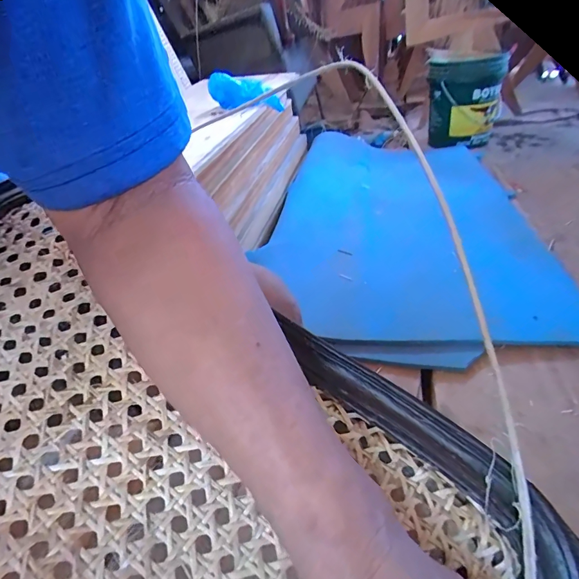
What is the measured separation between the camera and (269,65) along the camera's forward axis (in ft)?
5.556

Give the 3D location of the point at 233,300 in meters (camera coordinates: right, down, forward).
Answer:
(-0.028, 0.006, 0.189)

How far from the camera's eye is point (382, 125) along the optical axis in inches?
87.54

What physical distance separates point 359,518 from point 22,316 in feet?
0.766

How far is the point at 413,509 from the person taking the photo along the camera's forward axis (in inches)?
7.99

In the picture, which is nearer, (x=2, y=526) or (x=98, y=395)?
(x=2, y=526)

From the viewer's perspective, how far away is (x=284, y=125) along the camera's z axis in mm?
1449

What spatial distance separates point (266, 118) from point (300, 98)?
0.602 metres

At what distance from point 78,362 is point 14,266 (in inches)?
3.78

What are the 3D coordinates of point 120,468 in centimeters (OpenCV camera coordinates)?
(-8.9, 9.4, 20.1)

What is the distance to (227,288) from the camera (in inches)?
7.54

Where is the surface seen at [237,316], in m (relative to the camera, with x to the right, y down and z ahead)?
(-0.025, 0.013, 0.186)

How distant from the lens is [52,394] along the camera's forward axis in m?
0.218

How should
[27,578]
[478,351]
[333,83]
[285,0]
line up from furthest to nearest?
1. [333,83]
2. [285,0]
3. [478,351]
4. [27,578]

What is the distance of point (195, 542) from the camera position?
187 millimetres

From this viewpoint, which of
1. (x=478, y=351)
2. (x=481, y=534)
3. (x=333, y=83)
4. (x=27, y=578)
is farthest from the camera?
(x=333, y=83)

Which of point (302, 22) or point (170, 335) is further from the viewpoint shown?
point (302, 22)

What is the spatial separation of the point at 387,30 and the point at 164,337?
103.72 inches

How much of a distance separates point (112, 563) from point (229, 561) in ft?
0.176

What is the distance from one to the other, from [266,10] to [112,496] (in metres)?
1.899

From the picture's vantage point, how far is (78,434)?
0.208 m

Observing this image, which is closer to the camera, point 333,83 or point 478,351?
point 478,351

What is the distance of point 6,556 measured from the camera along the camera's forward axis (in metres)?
0.172
